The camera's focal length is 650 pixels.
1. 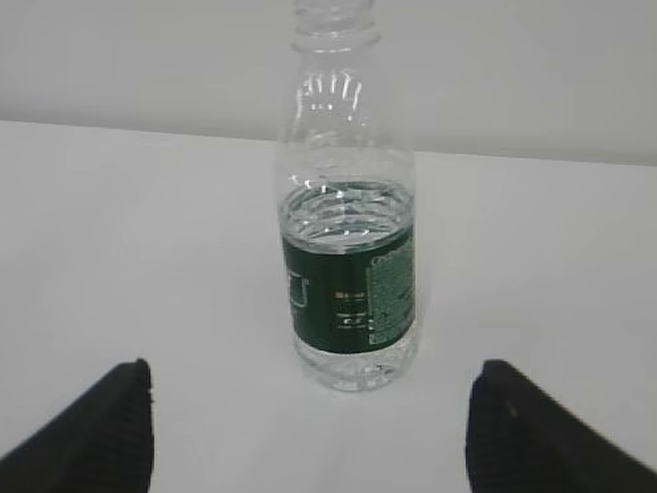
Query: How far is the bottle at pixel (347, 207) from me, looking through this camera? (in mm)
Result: 259 mm.
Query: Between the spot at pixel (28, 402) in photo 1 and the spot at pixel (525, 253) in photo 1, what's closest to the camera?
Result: The spot at pixel (28, 402) in photo 1.
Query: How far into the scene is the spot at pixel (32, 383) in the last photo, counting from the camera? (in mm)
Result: 322 mm.
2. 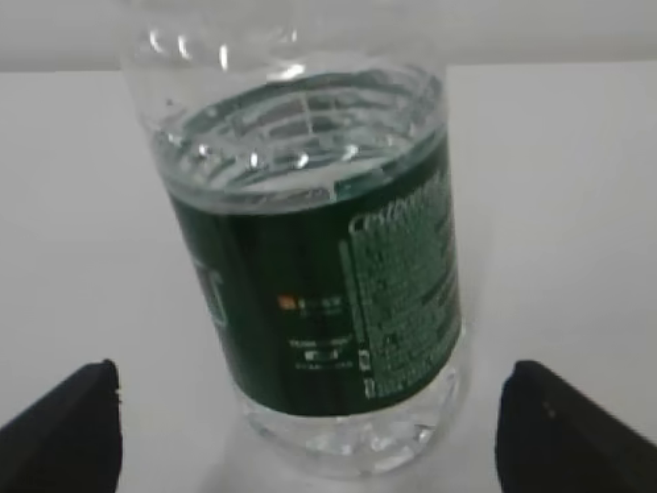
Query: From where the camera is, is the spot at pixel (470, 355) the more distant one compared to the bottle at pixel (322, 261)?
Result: Yep.
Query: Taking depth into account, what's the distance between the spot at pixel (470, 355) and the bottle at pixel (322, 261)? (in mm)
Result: 87 mm.
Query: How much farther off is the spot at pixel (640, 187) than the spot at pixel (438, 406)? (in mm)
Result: 91 mm.
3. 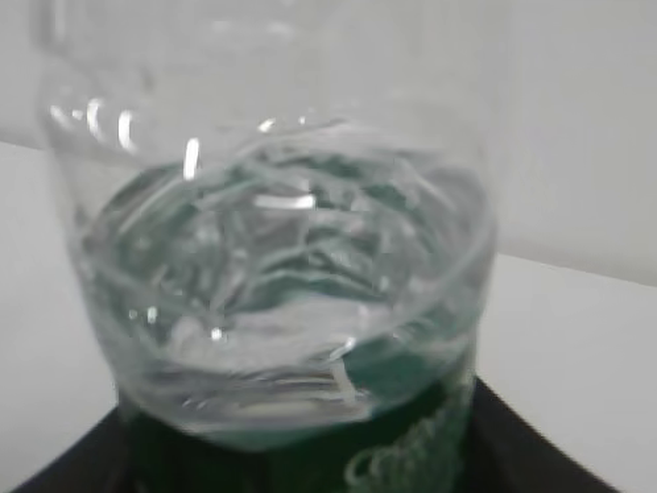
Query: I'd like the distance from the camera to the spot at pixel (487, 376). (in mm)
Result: 374 mm.
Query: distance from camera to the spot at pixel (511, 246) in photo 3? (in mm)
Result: 489 mm.
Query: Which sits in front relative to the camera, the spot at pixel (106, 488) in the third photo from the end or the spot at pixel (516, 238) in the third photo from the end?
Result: The spot at pixel (106, 488) in the third photo from the end.
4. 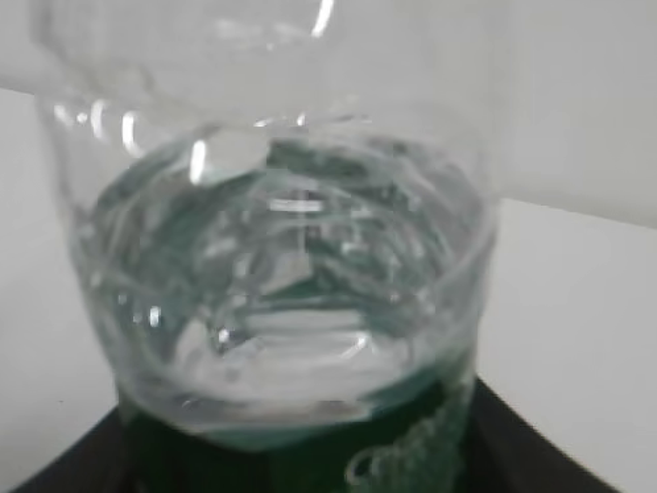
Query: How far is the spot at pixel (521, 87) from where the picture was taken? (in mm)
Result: 482 mm.
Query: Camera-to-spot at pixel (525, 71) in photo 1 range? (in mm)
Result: 475 mm.
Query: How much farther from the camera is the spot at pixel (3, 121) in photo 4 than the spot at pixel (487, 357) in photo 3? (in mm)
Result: 263 mm.
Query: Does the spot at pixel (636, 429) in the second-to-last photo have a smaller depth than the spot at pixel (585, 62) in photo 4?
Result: Yep.
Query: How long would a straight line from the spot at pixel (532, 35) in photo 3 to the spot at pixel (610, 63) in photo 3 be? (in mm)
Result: 49 mm.
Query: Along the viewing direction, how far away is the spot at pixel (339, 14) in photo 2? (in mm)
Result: 378 mm.
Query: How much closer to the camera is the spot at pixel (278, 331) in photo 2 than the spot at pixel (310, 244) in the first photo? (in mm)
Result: 137 mm.
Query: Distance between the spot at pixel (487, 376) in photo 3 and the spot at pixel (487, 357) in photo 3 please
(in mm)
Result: 16 mm.
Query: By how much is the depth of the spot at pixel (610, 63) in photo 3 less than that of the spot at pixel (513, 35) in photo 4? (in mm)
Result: 63 mm.
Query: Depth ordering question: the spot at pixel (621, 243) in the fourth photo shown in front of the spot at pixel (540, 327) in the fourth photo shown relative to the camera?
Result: Nope.
